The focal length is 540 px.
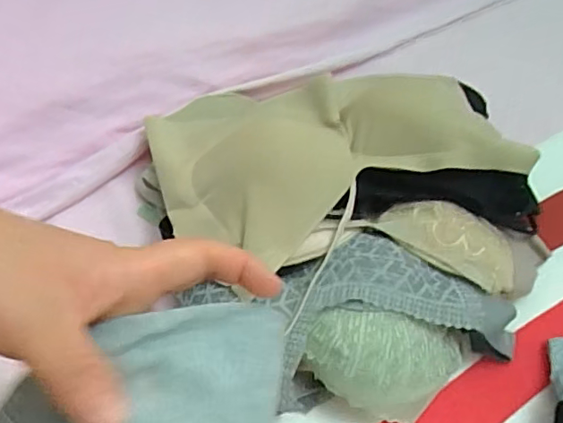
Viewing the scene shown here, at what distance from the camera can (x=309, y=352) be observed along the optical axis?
16.30 inches

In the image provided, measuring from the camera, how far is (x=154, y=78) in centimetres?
60.0

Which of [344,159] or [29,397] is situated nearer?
[29,397]

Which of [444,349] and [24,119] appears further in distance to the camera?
[24,119]

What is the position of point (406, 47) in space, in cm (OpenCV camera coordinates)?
(16.4, -21.5, 70.5)

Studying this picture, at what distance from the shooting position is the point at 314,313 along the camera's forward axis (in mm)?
418

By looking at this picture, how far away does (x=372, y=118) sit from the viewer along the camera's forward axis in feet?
1.617

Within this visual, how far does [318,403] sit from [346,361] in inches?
2.59

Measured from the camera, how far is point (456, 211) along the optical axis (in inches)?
18.76

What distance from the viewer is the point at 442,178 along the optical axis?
0.465 metres

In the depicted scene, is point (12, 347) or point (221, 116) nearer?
point (12, 347)

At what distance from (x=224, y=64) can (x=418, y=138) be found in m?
0.261

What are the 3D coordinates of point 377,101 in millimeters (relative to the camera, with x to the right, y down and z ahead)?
(90, -103, 508)

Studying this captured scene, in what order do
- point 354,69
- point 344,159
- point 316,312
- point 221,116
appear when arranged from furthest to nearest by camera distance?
point 354,69
point 221,116
point 344,159
point 316,312

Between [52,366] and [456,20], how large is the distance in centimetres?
70.7

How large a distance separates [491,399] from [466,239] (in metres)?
0.133

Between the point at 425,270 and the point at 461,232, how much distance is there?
48 mm

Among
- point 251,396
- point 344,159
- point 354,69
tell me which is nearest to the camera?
point 251,396

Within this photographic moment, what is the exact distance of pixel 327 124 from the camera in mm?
504

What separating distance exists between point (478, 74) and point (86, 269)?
65.6 centimetres

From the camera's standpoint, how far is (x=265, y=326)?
10.01 inches

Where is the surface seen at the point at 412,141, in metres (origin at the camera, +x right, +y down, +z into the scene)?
(0.114, -0.061, 0.471)

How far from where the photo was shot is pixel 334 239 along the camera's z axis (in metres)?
0.442
